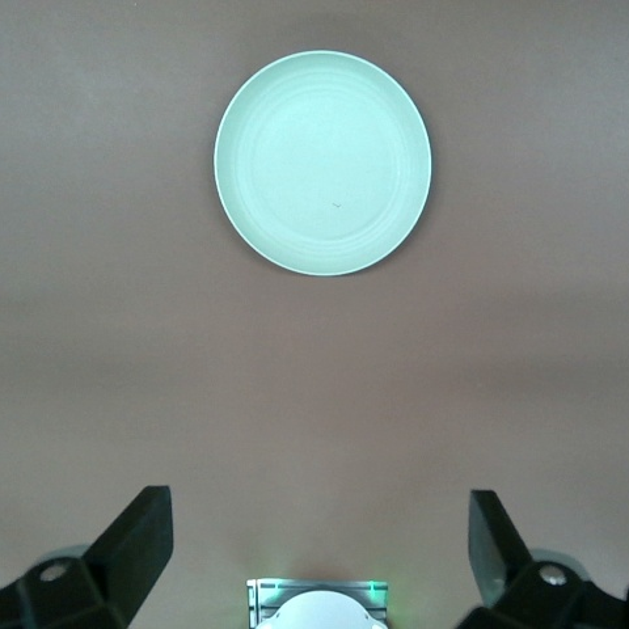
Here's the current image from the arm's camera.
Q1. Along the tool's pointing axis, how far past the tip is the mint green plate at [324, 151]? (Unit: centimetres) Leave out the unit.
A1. 41

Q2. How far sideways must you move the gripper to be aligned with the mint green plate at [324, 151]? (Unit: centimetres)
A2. 2 left

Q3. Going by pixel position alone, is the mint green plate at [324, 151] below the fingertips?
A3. no

